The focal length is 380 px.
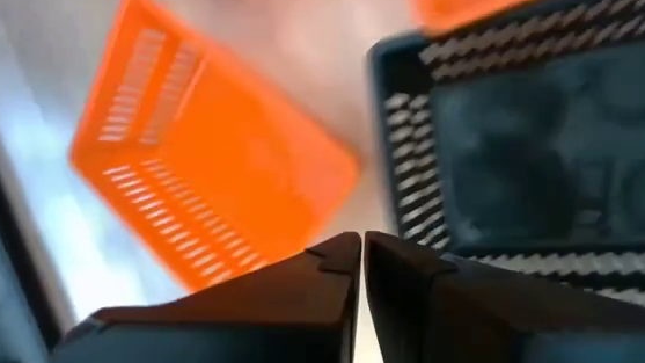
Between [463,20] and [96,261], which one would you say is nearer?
[463,20]

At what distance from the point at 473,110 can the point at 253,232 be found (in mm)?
160

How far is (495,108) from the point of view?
18.4 cm

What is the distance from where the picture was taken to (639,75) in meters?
0.16

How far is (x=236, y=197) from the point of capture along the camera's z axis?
0.26m

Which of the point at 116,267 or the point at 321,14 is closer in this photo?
the point at 321,14

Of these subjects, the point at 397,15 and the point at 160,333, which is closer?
the point at 160,333

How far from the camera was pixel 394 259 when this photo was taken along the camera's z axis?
8.1 centimetres

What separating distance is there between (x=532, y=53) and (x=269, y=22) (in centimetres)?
16.3

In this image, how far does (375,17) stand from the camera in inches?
8.60

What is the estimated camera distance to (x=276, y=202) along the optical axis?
250mm

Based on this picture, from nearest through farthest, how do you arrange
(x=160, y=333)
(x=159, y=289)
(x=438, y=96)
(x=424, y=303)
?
(x=160, y=333) < (x=424, y=303) < (x=438, y=96) < (x=159, y=289)

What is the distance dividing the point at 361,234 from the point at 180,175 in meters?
0.15

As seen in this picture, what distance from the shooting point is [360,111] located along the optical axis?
22.5cm

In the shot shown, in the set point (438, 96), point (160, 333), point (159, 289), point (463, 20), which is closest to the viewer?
point (160, 333)

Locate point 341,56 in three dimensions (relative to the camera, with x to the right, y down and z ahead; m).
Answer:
(0.011, -0.077, 0.230)

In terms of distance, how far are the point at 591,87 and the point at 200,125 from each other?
0.24 meters

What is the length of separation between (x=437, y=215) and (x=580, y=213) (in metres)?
0.07

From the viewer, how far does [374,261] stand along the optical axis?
0.293 feet

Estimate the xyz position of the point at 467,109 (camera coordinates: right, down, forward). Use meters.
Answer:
(0.074, -0.037, 0.190)

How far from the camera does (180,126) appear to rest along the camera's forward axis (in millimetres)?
282

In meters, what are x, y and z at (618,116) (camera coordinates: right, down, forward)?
(0.129, -0.028, 0.160)

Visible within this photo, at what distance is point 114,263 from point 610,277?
0.37m
